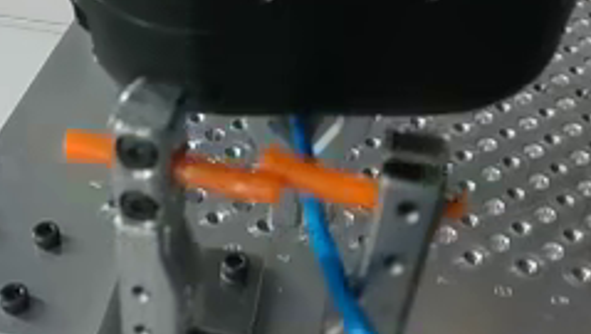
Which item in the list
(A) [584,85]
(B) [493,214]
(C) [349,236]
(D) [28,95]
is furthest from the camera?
(A) [584,85]

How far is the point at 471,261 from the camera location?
0.30 meters

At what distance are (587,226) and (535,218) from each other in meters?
0.02

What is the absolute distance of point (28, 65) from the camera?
1.51 meters

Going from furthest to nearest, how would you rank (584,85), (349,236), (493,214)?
(584,85) → (493,214) → (349,236)

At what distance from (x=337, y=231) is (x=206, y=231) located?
0.05 meters

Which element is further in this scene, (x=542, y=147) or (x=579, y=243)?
(x=542, y=147)

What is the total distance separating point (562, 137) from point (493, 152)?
0.04m

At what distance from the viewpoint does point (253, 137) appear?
330mm

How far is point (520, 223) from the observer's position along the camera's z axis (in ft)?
1.02

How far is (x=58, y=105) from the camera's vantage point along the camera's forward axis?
34.0 centimetres

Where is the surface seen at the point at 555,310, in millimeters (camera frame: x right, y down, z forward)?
(93, 52, 280)

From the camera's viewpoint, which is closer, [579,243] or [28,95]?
[579,243]

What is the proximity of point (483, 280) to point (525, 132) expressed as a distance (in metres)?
0.10

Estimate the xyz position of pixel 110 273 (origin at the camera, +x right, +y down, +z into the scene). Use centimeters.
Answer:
(-6.7, 3.9, 26.9)

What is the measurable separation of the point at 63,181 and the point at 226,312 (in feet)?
0.31

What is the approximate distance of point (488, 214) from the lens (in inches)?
12.38

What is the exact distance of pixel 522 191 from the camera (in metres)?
0.33

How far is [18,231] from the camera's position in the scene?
0.925 feet

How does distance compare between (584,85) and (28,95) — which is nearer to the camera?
(28,95)

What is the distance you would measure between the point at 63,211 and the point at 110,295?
0.05 meters

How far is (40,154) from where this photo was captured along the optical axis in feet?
1.03

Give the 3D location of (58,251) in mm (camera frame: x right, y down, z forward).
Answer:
(-89, 31, 276)
